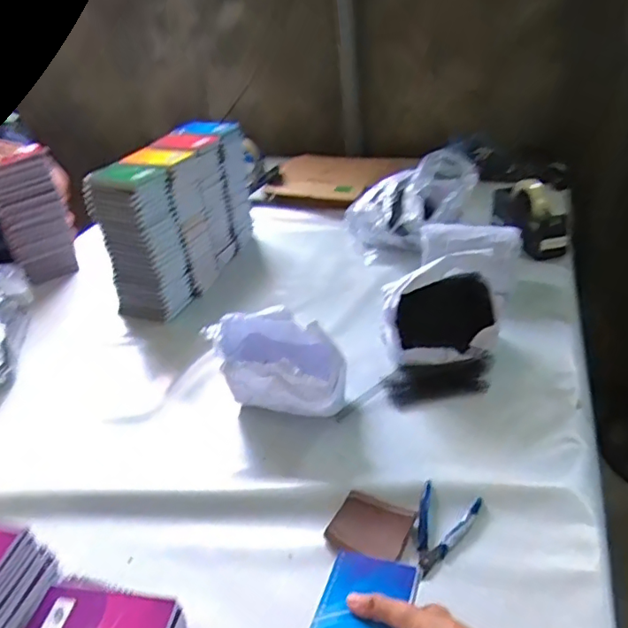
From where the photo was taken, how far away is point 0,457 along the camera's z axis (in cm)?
85.3

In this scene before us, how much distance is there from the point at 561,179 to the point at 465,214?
1.736ft

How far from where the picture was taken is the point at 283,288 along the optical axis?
1191 mm

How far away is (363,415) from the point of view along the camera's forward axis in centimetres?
80.4

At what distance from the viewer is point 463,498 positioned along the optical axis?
676 mm

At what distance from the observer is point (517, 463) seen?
72.2 cm

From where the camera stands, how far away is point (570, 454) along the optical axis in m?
0.731

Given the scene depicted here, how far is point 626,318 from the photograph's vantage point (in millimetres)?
1537

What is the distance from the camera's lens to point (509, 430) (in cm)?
78.2

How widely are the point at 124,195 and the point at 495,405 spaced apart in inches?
29.71

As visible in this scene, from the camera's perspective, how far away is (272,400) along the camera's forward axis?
0.780 metres

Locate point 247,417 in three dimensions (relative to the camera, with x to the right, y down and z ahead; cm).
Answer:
(-10.7, 16.7, 86.8)

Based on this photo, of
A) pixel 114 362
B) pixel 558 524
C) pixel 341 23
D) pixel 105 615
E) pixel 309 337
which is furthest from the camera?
pixel 341 23

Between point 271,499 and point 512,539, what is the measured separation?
0.982 feet

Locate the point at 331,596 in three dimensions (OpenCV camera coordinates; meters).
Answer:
(0.016, 0.263, 0.502)

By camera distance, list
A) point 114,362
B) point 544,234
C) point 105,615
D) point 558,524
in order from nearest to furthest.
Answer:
point 105,615 → point 558,524 → point 114,362 → point 544,234

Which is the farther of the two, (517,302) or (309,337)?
(517,302)

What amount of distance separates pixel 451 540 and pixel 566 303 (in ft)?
1.918

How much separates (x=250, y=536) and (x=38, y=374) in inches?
21.42

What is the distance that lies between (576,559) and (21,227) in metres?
1.296

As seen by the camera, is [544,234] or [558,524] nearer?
[558,524]

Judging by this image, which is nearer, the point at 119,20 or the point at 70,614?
the point at 70,614

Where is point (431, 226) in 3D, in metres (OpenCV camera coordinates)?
(0.239, -0.178, 1.099)
